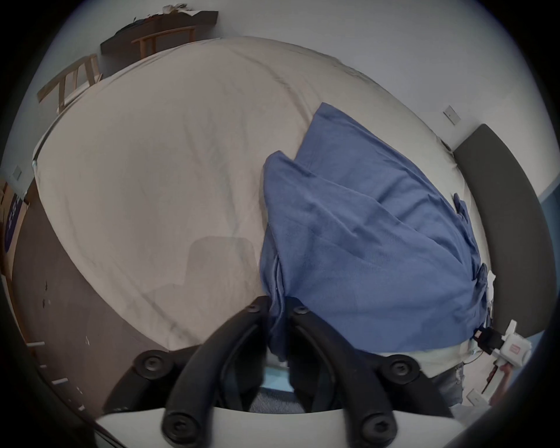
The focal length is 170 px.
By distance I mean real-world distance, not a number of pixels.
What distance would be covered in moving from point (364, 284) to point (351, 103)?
16.57 inches

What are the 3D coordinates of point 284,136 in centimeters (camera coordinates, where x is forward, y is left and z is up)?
(18.8, -0.5, 10.9)

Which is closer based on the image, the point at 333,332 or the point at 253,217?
the point at 333,332

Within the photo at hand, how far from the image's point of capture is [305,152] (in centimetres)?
18.6

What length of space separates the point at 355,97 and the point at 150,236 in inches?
22.41

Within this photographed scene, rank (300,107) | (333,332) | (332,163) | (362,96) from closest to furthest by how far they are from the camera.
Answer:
(333,332) → (332,163) → (300,107) → (362,96)

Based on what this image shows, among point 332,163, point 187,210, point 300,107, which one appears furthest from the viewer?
point 300,107

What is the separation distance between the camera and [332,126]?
227mm

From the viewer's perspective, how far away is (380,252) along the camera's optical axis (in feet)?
0.487

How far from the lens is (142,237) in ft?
0.344

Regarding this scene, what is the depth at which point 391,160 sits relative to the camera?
0.757ft

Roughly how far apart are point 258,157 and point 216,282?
12.7 centimetres

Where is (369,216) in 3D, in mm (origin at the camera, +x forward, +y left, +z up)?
(164, -97, 9)

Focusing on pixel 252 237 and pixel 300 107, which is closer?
pixel 252 237

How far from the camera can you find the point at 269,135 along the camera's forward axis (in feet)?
0.597

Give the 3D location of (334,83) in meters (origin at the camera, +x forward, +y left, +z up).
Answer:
(0.379, -0.172, 0.446)

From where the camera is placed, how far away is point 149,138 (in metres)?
0.140

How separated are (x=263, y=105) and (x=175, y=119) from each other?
12.9cm

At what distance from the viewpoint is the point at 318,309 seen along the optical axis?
0.116m

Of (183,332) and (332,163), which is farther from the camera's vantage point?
(332,163)

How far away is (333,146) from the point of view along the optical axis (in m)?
0.205

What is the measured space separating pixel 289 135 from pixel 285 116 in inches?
1.91

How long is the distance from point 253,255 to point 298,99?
28.4 centimetres
